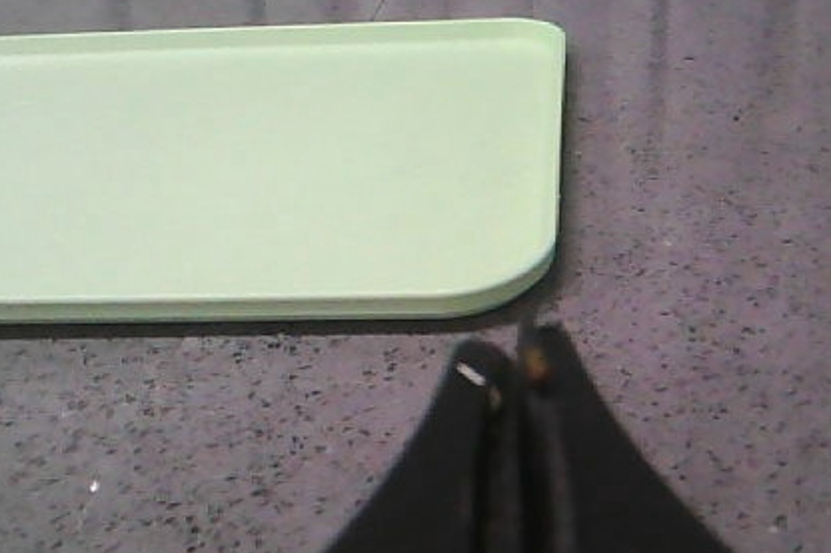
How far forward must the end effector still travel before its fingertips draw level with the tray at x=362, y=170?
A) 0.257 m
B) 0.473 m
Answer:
A
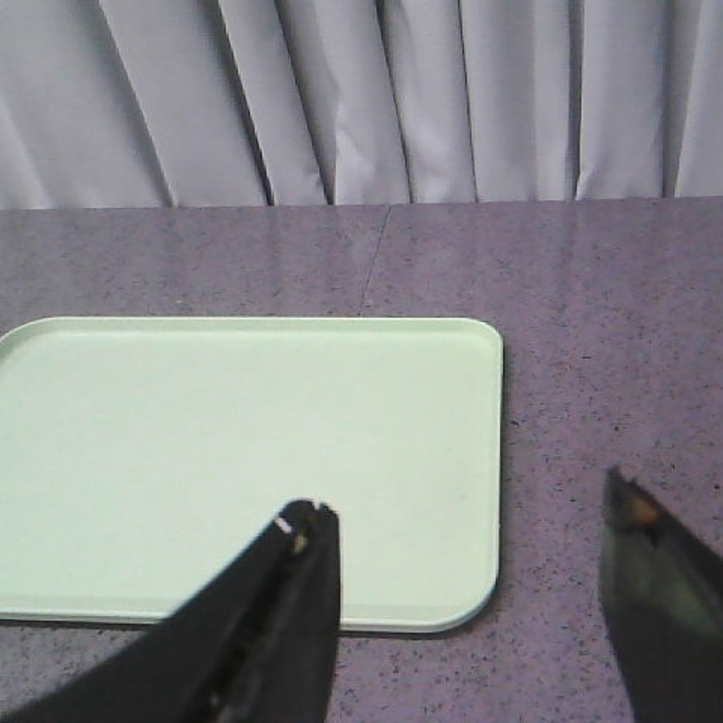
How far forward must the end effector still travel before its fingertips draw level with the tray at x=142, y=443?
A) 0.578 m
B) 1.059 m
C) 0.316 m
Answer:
C
